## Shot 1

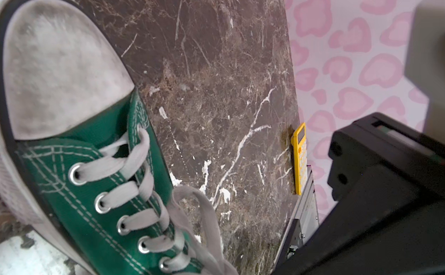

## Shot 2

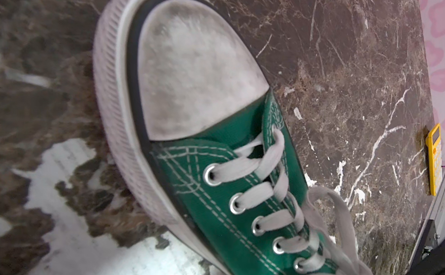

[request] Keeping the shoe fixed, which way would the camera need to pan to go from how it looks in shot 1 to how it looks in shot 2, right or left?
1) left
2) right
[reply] 1) left
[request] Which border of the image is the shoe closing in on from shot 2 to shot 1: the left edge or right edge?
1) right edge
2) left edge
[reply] 2) left edge
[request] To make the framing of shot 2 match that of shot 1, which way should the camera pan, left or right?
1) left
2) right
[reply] 2) right
